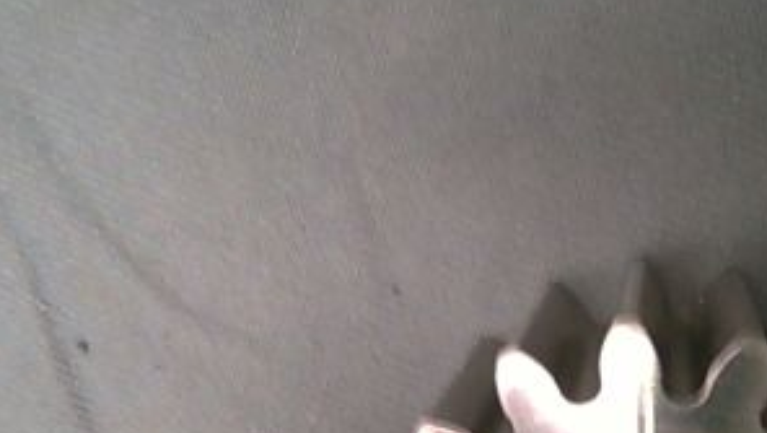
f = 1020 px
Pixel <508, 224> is 0.0 centimeters above the table.
